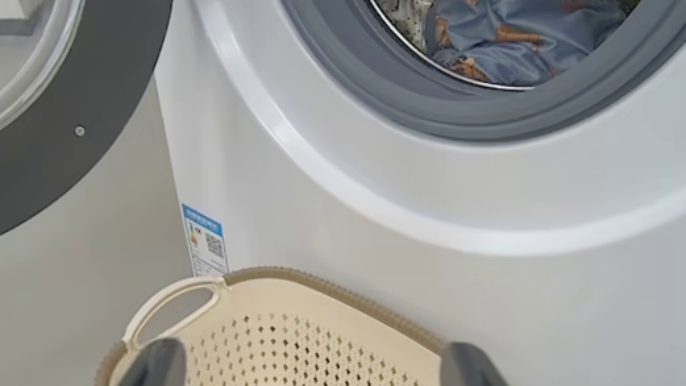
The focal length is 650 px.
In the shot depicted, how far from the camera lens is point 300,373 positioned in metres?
0.603

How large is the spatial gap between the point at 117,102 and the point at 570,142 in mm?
332

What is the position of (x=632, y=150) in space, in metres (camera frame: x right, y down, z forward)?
(0.161, -0.023, 0.379)

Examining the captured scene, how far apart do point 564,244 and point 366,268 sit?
174mm

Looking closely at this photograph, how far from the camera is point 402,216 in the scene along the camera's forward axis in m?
0.504

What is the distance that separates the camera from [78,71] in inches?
18.76

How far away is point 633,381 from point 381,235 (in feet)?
0.664

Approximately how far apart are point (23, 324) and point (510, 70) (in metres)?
0.576

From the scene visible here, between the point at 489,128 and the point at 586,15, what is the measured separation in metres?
0.175

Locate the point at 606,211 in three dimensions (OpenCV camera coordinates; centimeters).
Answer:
(15.6, 1.2, 40.0)

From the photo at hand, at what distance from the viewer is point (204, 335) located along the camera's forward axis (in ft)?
1.839

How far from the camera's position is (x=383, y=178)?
51.2cm

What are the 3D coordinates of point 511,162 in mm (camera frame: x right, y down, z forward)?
(109, -19, 434)

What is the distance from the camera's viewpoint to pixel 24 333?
0.684m

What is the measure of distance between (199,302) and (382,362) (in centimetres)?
16.9

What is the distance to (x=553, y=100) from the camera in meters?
0.400

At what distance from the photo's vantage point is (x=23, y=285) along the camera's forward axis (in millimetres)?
760

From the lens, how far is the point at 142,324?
504 millimetres
